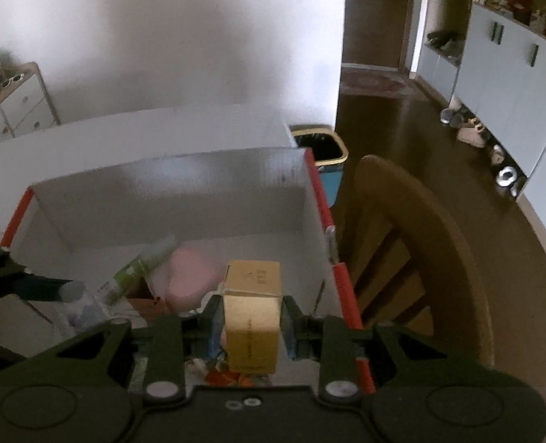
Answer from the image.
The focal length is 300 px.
- Depth of pixel column 285, row 215 from the viewer?
- 0.293 metres
- Depth of the carton at column 253, row 316 from the viewer?
- 0.125 metres
- Depth of pixel column 408, row 97 from the viewer?
- 2.123 metres
- Depth of pixel column 448, row 11 from the viewer?
- 1.797 metres
